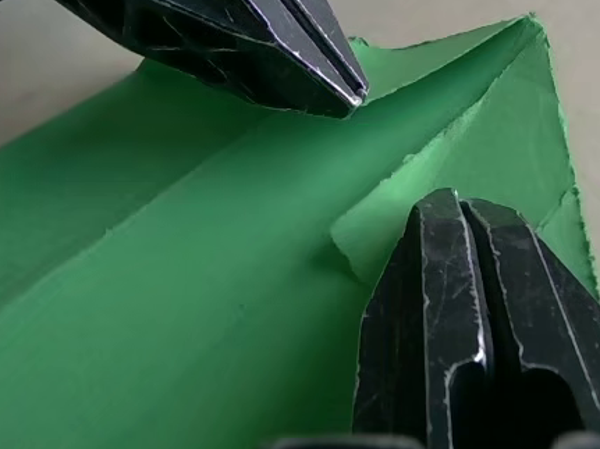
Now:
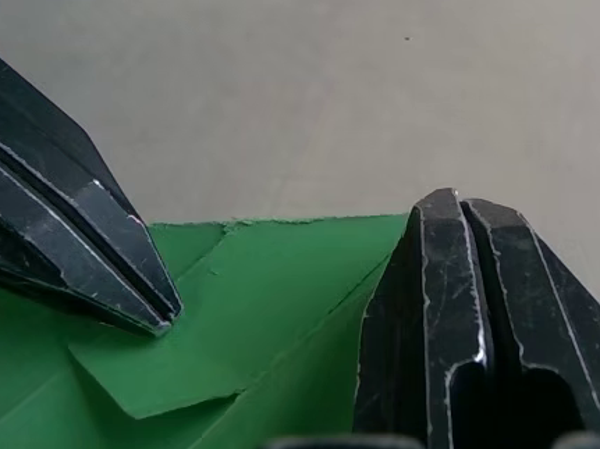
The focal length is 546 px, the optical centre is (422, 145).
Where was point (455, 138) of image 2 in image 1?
[503, 0]
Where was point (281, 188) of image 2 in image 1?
hidden
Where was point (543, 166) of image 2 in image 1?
[584, 26]
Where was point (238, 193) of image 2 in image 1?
hidden
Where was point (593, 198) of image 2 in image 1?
out of view
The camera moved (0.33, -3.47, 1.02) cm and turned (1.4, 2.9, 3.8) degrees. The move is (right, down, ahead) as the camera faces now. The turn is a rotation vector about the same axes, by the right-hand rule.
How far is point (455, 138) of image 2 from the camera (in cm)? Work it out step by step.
Same point in image 1: (503, 0)
Lens distortion: small
Without the rotation = (503, 0) rotated by (-1.4, -2.9, -3.8) degrees = (465, 11)
Shift in y = 11 - 138 = -127 px
Pixels from centre = 11 - 145 = -134 px
Depth = (focal length · move down - pixels from centre · move ahead) / shift = (546 · (-3.47) - (-134) · 1.02) / (-127) = (-1894.62 - (-136.68)) / (-127) = -1757.94 / (-127) = 13.8 cm
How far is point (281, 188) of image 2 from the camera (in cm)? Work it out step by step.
Same point in image 1: hidden, so can't triangulate
Estimated depth ≈ 13.1 cm
